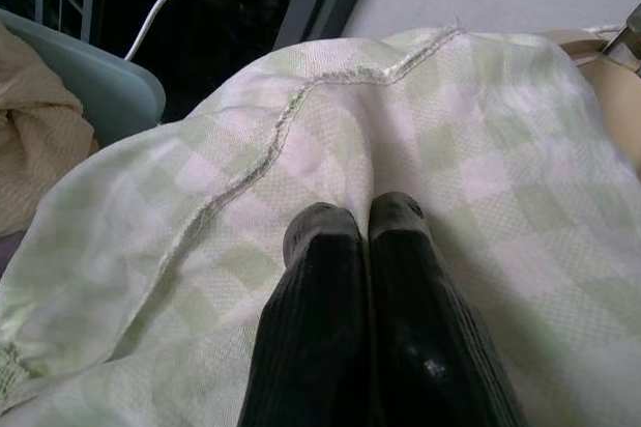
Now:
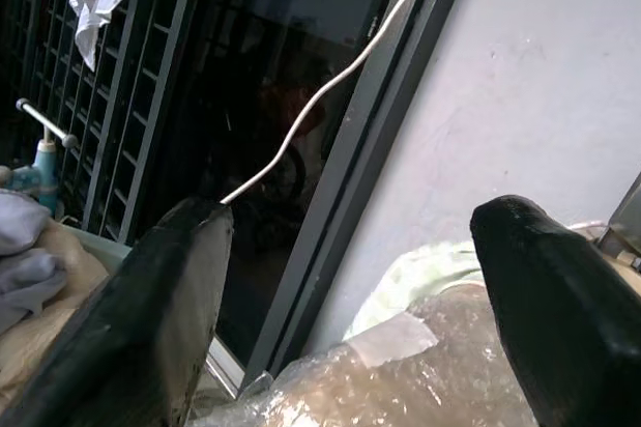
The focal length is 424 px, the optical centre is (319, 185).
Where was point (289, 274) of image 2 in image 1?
hidden
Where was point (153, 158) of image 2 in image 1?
out of view
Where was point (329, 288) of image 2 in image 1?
hidden
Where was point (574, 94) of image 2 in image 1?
out of view
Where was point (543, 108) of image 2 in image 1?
out of view
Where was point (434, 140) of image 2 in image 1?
out of view
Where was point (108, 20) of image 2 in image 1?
out of view
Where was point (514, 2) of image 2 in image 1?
out of view
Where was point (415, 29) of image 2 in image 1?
out of view
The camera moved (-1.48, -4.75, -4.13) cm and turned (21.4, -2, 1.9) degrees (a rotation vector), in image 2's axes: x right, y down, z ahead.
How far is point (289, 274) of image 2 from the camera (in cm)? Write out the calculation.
In image 1: hidden, so can't triangulate
Depth by eye ≈ 84.6 cm
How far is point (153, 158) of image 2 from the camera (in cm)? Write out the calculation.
In image 1: out of view, so can't triangulate
Depth by eye ≈ 122.0 cm
